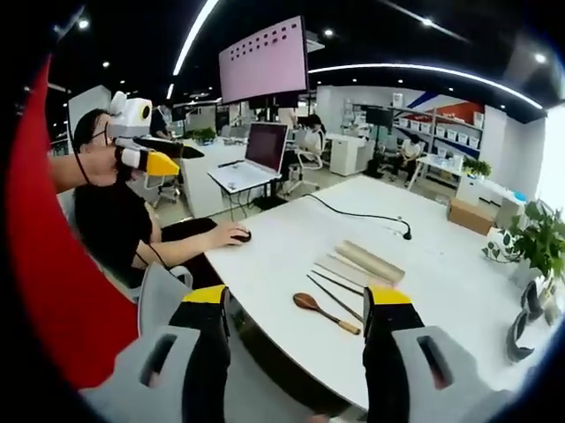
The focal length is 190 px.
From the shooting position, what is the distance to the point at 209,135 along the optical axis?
10.119ft

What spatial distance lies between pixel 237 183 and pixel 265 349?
66.4 cm

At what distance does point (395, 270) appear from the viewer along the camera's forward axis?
0.460 meters

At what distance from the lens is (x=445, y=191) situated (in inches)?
124.17

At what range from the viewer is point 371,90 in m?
5.149

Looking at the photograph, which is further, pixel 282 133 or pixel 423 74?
pixel 423 74

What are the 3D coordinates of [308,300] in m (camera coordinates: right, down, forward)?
(0.042, 0.222, 0.396)

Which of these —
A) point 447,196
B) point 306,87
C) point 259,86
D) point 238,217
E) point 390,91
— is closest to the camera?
point 306,87

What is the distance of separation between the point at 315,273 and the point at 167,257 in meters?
0.457

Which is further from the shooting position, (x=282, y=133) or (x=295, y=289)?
(x=282, y=133)

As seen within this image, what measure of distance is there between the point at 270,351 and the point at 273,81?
0.920 metres

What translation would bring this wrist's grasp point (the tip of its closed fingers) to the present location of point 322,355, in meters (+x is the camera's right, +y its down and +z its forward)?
(0.052, 0.240, 0.150)

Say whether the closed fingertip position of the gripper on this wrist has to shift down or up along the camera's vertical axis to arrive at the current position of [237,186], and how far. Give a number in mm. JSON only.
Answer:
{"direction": "up", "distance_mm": 141}

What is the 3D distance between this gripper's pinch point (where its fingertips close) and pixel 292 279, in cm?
37.2

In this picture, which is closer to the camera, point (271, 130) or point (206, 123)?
point (271, 130)

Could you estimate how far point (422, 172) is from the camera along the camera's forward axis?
157.39 inches

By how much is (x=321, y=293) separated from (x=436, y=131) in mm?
6145

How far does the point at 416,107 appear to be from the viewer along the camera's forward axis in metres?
4.405

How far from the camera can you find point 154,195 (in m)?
2.665

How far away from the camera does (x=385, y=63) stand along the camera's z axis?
320.5 centimetres

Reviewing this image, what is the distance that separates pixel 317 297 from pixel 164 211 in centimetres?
281.4

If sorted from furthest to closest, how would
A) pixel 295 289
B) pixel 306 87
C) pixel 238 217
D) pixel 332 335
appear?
pixel 238 217 → pixel 306 87 → pixel 295 289 → pixel 332 335

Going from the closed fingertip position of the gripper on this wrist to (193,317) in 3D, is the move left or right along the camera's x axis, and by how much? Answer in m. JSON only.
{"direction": "left", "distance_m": 0.057}

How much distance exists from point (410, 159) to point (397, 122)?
6.215 ft

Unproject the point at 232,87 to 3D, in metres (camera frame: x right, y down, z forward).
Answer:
(-0.317, -0.652, 0.840)

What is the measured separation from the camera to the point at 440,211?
32.94 inches

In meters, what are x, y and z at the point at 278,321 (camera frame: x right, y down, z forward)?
(-0.027, 0.254, 0.356)
